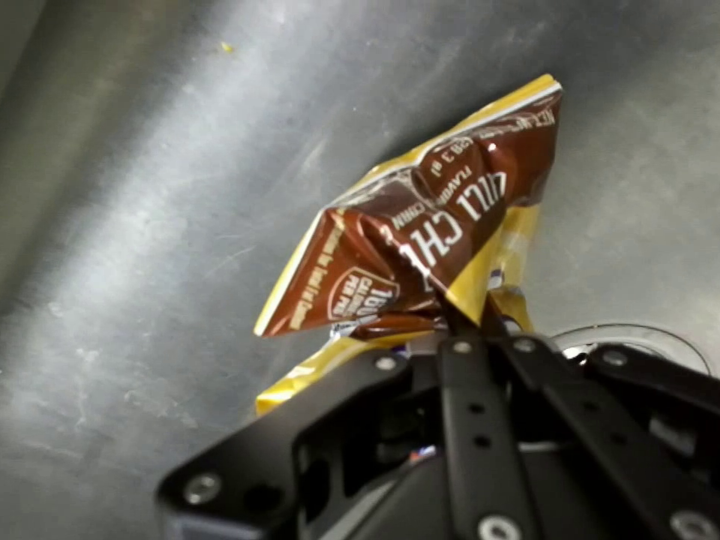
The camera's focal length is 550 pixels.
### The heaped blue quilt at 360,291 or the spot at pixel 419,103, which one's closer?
not in frame

### Any sink floor in view?
yes

